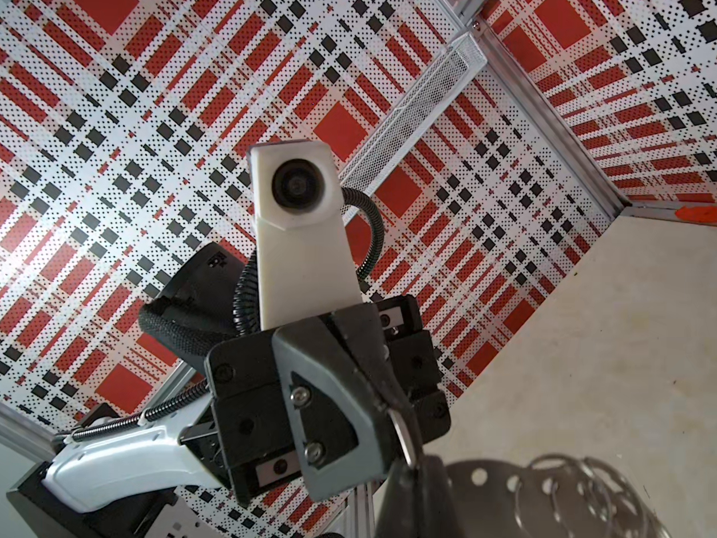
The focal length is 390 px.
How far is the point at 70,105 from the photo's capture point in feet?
2.288

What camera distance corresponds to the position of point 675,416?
0.372 meters

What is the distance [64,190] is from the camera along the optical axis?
721 millimetres

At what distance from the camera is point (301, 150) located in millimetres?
169

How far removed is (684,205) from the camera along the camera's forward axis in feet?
1.870

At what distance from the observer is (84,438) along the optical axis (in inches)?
15.70

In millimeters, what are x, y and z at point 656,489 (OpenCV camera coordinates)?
(300, 209, 346)

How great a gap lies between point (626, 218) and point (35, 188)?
3.344 ft

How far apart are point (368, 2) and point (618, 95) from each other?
1.441 ft

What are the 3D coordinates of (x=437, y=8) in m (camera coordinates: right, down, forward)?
(0.144, -0.432, 0.671)

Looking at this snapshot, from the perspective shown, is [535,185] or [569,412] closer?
[569,412]

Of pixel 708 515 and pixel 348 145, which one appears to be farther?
pixel 348 145

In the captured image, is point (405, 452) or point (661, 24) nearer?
point (405, 452)

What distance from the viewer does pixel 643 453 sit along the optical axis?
1.239 ft

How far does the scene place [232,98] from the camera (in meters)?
0.699

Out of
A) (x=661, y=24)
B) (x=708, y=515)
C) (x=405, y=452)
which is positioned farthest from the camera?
(x=661, y=24)

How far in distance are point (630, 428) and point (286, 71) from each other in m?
0.718

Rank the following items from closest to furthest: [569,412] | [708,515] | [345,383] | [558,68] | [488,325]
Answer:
1. [345,383]
2. [708,515]
3. [569,412]
4. [558,68]
5. [488,325]

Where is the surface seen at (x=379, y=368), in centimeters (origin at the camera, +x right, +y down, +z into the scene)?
(0.8, 3.1, 12.7)

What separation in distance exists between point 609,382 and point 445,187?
0.422 metres

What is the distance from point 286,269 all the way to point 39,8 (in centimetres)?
76.0

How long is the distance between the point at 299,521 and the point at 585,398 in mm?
654

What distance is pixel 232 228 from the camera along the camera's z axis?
736 millimetres
